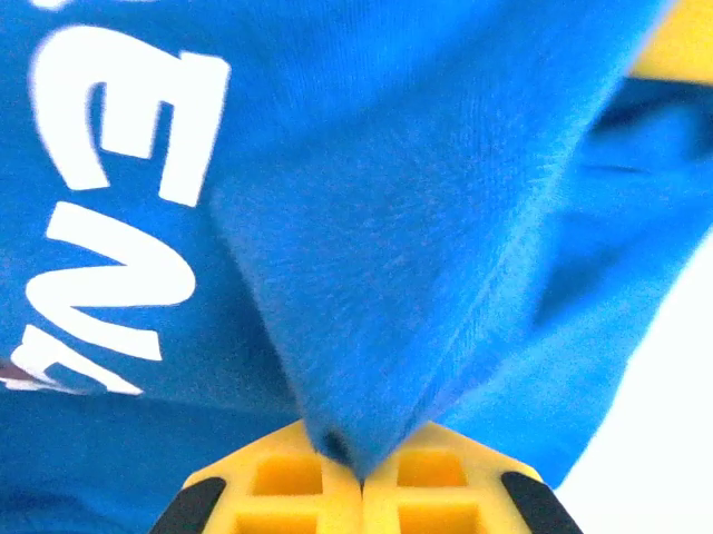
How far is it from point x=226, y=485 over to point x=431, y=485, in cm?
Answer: 3.3
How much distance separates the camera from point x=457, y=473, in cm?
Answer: 6.9
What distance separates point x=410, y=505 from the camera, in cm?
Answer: 5.8
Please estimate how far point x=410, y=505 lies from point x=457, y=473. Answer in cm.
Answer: 1.4
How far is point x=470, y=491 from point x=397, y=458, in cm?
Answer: 1.3
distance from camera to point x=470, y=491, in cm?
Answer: 6.0
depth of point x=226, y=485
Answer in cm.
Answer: 6.1
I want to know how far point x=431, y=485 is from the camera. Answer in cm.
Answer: 7.2
